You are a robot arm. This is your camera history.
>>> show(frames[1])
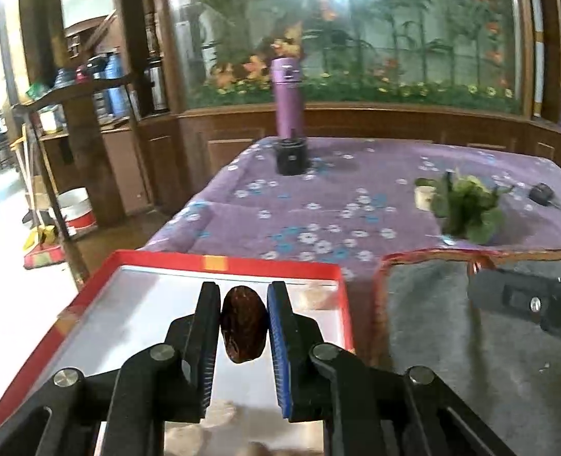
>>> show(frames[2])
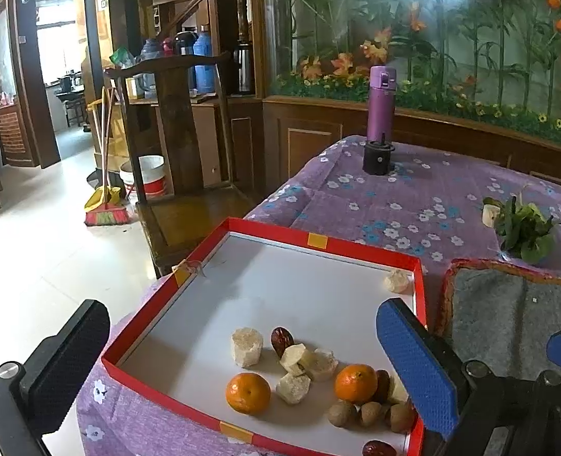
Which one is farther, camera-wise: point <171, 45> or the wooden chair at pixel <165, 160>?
Point <171, 45>.
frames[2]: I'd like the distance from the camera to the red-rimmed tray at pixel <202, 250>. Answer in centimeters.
37 centimeters.
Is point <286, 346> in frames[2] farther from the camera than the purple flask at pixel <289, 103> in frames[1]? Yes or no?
No.
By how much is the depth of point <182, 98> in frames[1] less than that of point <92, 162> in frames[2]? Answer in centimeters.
147 centimeters.
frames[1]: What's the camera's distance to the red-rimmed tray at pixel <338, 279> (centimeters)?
32 centimeters.
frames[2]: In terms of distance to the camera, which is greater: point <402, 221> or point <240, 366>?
Point <402, 221>.
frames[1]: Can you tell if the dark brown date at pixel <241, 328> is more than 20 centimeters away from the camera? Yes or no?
No.
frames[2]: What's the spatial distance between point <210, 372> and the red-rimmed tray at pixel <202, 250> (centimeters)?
16 centimeters.
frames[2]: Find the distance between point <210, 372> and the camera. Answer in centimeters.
25 centimeters.
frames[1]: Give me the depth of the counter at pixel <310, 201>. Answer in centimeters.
52 centimeters.
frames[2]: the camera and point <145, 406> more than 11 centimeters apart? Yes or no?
Yes.
